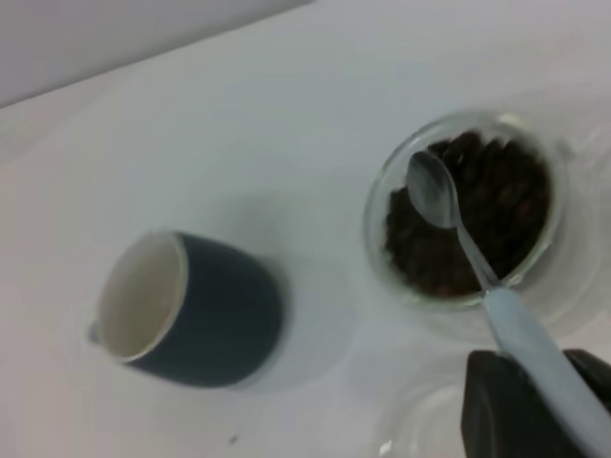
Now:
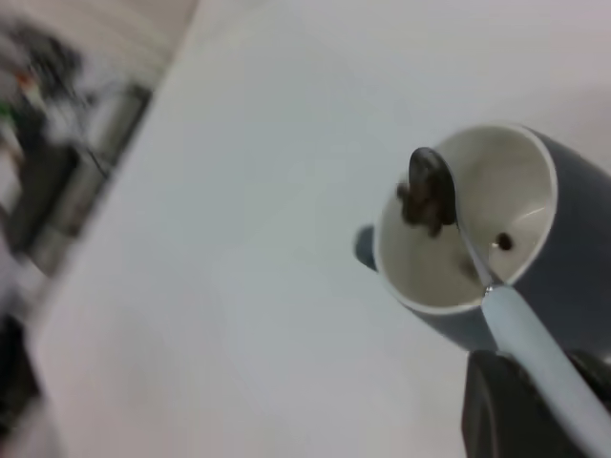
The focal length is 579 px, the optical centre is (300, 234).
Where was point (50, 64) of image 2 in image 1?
out of view
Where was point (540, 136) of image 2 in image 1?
[179, 236]
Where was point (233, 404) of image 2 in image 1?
out of view
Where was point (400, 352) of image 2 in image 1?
[154, 408]
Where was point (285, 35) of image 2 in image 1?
[37, 185]
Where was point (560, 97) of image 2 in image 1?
[223, 205]
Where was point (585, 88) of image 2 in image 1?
[235, 197]
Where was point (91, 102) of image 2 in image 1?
out of view
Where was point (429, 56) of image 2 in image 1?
[144, 189]
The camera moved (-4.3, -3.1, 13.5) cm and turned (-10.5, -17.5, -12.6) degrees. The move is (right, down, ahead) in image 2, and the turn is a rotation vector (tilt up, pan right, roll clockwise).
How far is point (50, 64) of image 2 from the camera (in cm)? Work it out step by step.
Same point in image 1: out of view, so can't triangulate
Depth by eye ≈ 187.6 cm
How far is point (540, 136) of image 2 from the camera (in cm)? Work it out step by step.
Same point in image 1: (179, 236)
Lens distortion: small
With the camera's turn undone = (179, 236) rotated by (10.5, 17.5, 12.6) degrees = (371, 122)
Disparity in x = 371 - 540 = -169 px
Pixels from centre = 371 - 300 = 71 px
Depth = (focal length * move right - pixels from centre * move ahead) / disparity = (579 * (-4.3) - 71 * 13.5) / (-169) = (-2489.7 - 958.5) / (-169) = -3448.2 / (-169) = 20.4 cm
